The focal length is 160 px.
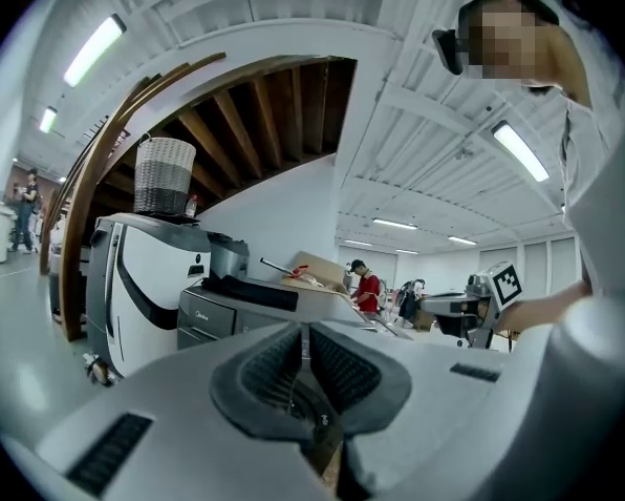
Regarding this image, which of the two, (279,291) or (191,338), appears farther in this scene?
(279,291)

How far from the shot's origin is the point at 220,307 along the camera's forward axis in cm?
38.0

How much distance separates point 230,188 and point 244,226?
53.7 centimetres

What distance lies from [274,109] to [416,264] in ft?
22.72

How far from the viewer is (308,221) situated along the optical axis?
6.439 feet

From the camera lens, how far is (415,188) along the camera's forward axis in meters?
2.61

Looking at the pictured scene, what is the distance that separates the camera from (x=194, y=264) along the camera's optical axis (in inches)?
28.08

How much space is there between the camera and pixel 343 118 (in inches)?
54.97

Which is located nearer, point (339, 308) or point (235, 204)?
point (339, 308)

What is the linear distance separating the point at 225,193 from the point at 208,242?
1220 mm

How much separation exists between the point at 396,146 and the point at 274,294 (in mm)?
2295

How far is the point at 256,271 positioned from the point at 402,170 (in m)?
2.65

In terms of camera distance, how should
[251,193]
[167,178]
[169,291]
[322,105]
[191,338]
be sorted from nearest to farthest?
[191,338]
[169,291]
[167,178]
[322,105]
[251,193]

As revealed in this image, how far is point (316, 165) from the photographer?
1.98 metres

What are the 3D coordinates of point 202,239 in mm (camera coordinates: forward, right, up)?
(802, -633, 59)

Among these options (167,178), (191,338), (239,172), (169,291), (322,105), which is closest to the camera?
(191,338)

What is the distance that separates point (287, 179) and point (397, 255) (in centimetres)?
578.4

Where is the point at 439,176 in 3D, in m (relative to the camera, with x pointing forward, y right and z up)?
(2.070, 2.108, 1.195)

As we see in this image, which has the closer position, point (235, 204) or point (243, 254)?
point (243, 254)

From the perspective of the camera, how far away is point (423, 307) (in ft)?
0.81

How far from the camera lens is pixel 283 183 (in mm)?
1914

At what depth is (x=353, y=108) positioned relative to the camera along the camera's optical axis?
3.642ft

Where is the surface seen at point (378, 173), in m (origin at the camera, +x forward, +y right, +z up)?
(2.438, 1.125, 1.301)
